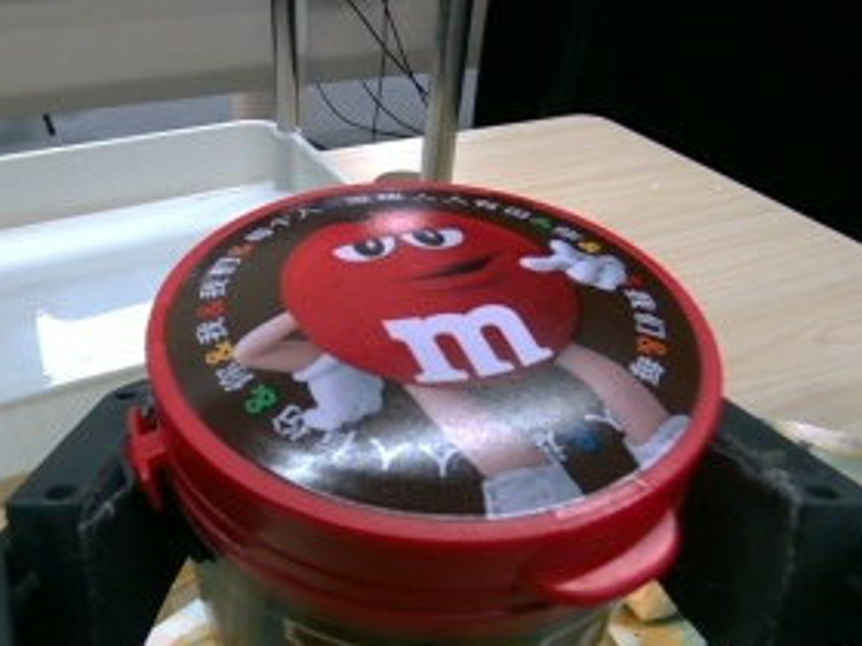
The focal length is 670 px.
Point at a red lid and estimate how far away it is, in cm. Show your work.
Pixel: (435, 370)
Endpoints: (148, 358), (709, 436)
Apparent size = √((709 − 148)² + (436 − 358)²) = 566 px
Physical size ≈ 5.8 cm
Distance from the camera = focal length × physical size ÷ apparent size = 670 × 5.8 ÷ 566 = 6.9 cm
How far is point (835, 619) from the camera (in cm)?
7.0
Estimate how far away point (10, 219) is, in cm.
37.7
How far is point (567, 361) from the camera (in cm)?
7.1
